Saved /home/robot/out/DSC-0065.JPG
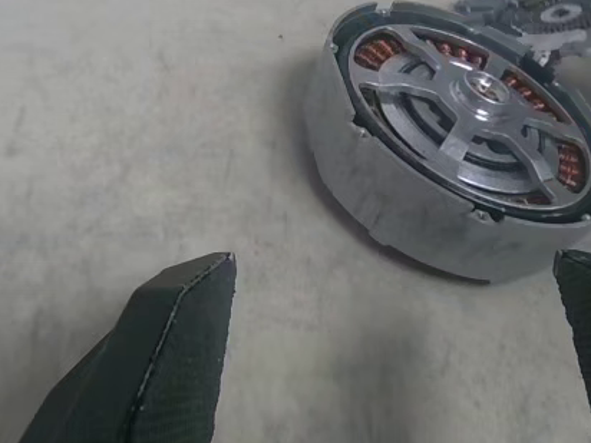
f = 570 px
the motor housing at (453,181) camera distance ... 0.132 meters.
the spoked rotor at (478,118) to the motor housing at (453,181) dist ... 0.031 meters.
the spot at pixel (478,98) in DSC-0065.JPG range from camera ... 0.156 meters.
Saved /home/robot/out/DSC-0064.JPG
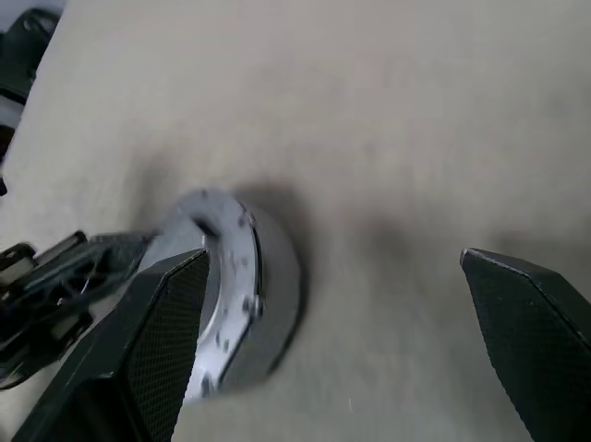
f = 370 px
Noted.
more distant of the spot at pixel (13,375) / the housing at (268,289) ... The spot at pixel (13,375).
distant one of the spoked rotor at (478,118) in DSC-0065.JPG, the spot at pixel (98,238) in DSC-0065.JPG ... The spoked rotor at (478,118) in DSC-0065.JPG.
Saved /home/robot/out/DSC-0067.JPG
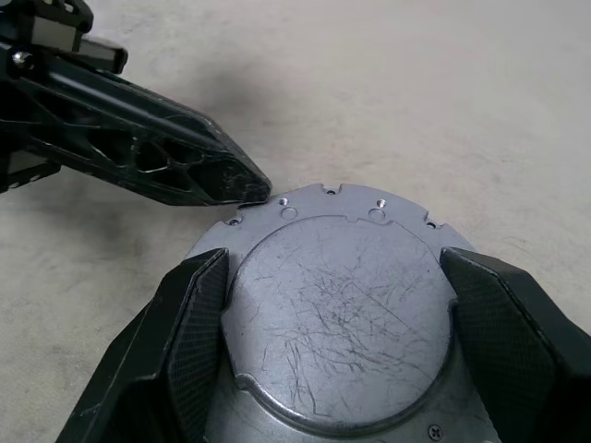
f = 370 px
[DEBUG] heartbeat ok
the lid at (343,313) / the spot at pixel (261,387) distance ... 0.025 meters.
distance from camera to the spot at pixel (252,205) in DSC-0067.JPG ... 0.112 meters.
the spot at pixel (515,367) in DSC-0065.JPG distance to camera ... 0.134 meters.
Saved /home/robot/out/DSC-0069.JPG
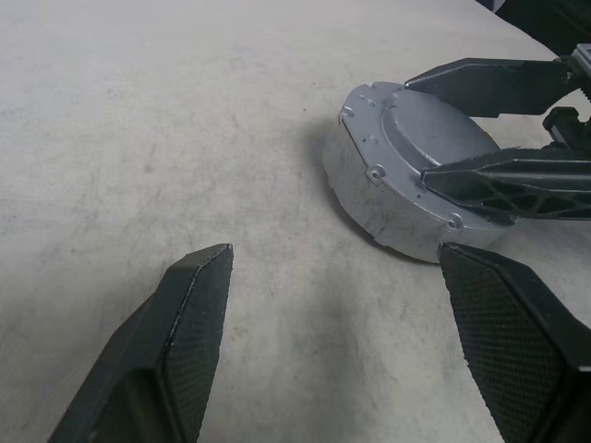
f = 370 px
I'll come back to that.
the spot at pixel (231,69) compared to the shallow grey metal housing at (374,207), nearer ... The shallow grey metal housing at (374,207).
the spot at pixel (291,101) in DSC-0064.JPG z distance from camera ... 0.195 meters.
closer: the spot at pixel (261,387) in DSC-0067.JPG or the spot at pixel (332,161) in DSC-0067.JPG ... The spot at pixel (261,387) in DSC-0067.JPG.
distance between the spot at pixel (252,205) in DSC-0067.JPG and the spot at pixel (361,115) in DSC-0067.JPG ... 0.098 meters.
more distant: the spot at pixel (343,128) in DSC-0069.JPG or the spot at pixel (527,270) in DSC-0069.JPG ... The spot at pixel (343,128) in DSC-0069.JPG.
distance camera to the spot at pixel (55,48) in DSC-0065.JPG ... 0.156 meters.
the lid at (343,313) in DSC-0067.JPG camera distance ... 0.087 meters.
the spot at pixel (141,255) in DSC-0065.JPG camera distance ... 0.123 meters.
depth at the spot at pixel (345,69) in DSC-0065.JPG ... 0.147 meters.
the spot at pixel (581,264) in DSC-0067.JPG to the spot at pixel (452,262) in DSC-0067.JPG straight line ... 0.078 meters.
